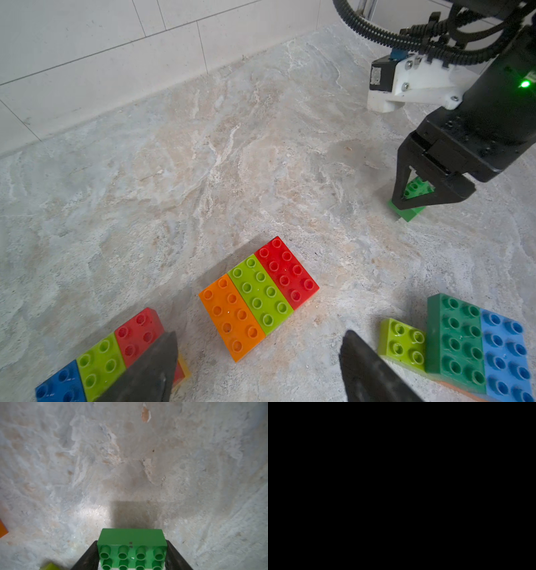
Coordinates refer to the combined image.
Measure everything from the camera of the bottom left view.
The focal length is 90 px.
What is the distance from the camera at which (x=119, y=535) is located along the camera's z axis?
0.09 meters

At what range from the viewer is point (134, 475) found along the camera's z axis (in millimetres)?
99

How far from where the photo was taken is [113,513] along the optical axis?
0.12m

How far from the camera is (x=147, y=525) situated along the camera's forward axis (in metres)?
0.12

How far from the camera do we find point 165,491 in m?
0.10

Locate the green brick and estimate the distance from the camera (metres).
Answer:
(131, 537), 0.086 metres

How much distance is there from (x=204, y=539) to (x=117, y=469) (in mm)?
138

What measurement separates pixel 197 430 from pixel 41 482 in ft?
0.55

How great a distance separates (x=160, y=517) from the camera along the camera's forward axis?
0.12 m

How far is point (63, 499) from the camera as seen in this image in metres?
0.11

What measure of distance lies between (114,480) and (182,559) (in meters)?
0.09

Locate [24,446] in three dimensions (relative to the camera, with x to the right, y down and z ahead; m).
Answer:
(-0.106, -0.042, 0.095)

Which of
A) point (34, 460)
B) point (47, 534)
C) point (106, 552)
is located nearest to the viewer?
point (106, 552)

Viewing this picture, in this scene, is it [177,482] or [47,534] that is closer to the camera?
[177,482]

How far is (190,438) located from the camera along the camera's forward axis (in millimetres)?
85

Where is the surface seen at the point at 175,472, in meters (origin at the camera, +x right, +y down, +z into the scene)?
(0.047, -0.017, 0.096)

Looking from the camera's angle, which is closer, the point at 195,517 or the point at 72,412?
the point at 72,412

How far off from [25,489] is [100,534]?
0.11 meters
